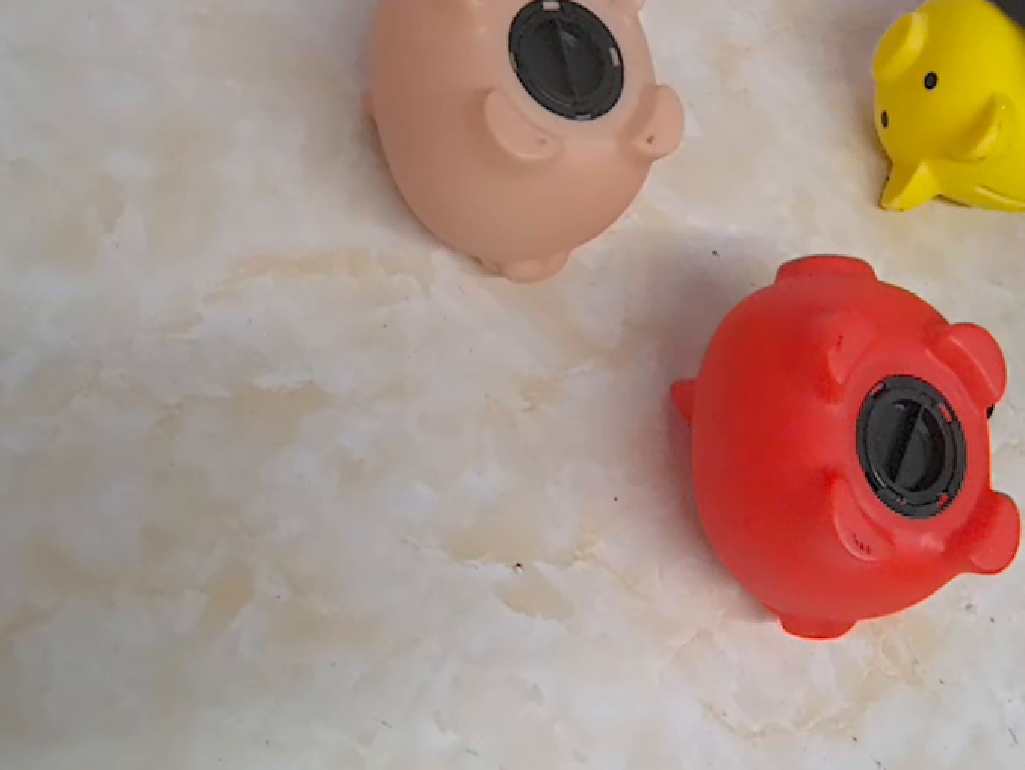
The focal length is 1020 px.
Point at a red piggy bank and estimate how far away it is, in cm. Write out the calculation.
Position in the image: (838, 400)
Edges: (697, 496), (1004, 371)
Size in the image = sqrt((1004 - 697)^2 + (496 - 371)^2) = 331 px
True size ≈ 11.2 cm
Depth = focal length * true size / size in the image = 1020 * 11.2 / 331 = 34.5 cm
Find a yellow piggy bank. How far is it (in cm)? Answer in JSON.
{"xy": [989, 123], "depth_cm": 44.6}
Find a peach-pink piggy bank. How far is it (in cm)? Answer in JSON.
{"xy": [526, 117], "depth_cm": 32.9}
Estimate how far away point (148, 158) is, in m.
0.370
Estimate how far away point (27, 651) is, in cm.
28.9
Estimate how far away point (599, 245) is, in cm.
43.1
